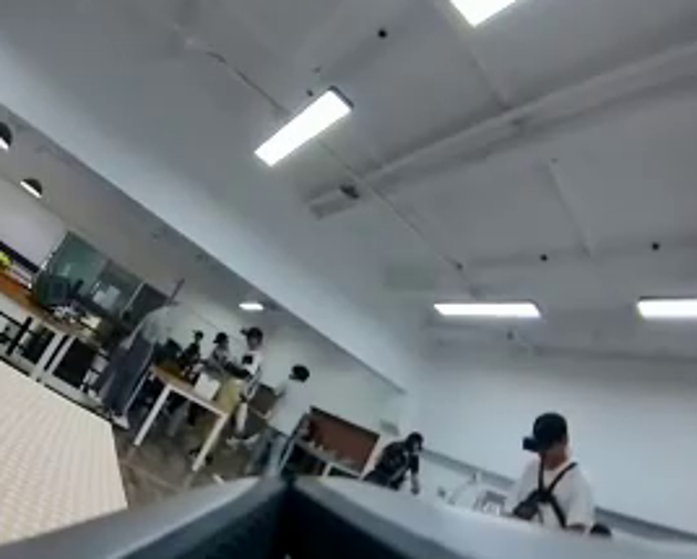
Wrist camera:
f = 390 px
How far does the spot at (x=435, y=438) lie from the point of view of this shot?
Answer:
Approximately 4.850 metres.
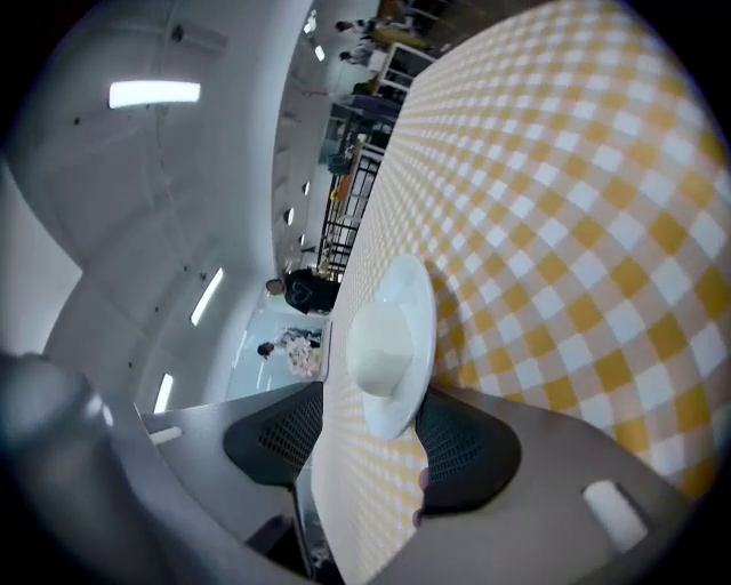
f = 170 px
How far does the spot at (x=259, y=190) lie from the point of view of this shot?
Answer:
Approximately 2.613 metres.
